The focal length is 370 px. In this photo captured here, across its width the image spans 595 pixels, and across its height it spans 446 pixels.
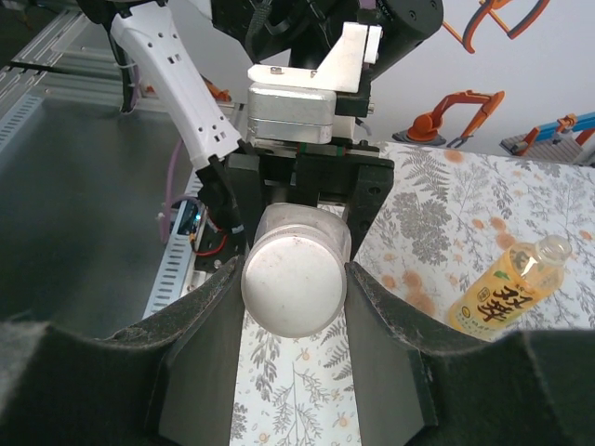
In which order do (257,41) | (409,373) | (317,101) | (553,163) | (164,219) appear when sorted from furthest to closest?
(553,163)
(164,219)
(257,41)
(317,101)
(409,373)

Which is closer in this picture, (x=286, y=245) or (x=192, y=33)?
(x=286, y=245)

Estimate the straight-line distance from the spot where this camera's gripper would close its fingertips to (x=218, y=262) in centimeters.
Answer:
40.9

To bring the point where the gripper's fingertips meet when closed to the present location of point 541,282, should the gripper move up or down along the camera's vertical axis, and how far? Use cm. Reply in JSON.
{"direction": "down", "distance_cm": 4.4}

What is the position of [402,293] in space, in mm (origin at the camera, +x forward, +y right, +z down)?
(552, 155, 108)

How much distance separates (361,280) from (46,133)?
0.77 meters

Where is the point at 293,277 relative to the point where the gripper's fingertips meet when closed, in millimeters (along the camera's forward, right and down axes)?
(-19, 0, 1)

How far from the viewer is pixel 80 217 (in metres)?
0.57

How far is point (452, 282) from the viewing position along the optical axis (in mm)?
572

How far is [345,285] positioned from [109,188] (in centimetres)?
59.8

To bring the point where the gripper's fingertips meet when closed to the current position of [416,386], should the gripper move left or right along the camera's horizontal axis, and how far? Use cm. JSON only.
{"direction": "right", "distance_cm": 2.1}

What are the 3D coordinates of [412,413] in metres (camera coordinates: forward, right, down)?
(0.064, 0.020, 0.034)

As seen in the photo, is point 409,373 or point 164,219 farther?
point 164,219

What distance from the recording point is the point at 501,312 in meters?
0.43

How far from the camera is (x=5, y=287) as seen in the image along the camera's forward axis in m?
0.49

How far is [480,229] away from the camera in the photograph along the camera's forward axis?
644 millimetres

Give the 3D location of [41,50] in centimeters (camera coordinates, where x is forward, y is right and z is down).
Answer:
(84.2, -60.0, -39.8)

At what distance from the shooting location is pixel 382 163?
0.22 metres

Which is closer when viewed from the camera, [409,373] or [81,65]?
[409,373]

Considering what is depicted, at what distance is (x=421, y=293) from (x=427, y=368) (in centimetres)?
53.6

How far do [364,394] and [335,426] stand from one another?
1.271 ft

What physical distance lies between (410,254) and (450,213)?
0.13m

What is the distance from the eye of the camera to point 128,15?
1.343 ft

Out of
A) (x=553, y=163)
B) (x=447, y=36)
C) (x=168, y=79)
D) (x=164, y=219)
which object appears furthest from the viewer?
(x=553, y=163)

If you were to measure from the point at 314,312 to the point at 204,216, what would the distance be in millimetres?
495

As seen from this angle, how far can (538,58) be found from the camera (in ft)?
2.20

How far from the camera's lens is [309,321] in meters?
0.13
